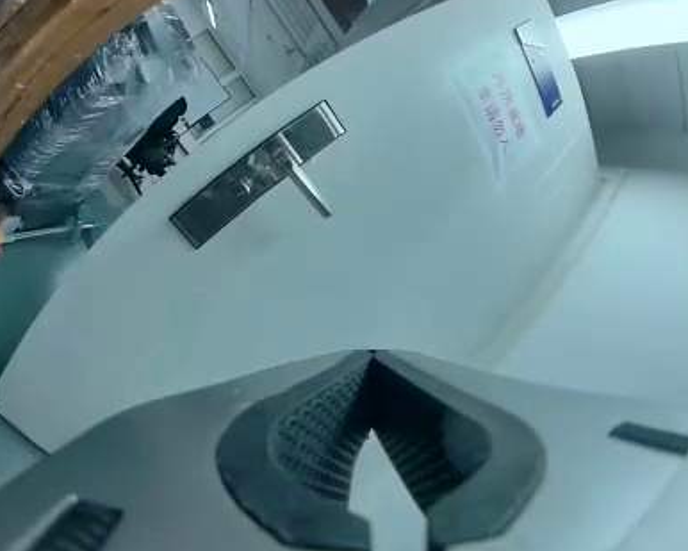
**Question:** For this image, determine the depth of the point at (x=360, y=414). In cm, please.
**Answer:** 10.6

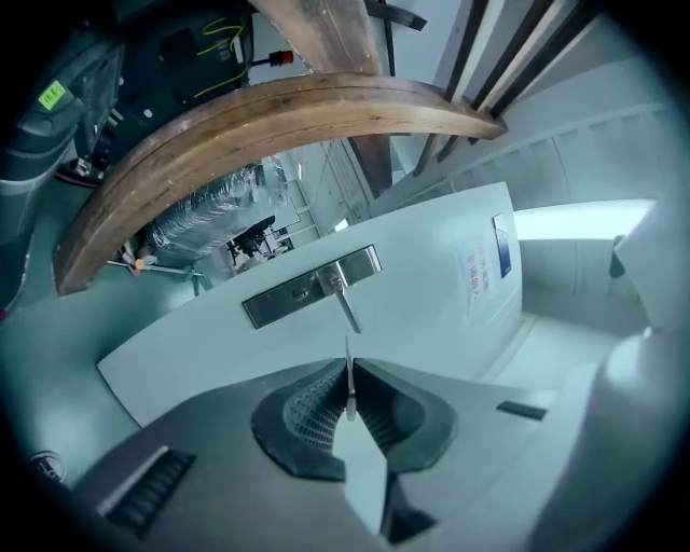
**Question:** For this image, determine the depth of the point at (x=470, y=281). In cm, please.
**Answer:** 53.1

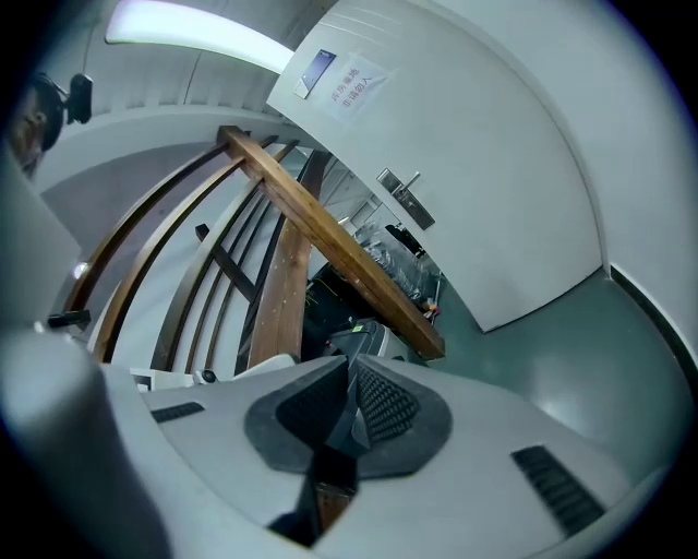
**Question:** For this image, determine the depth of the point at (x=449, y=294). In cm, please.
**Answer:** 153.8

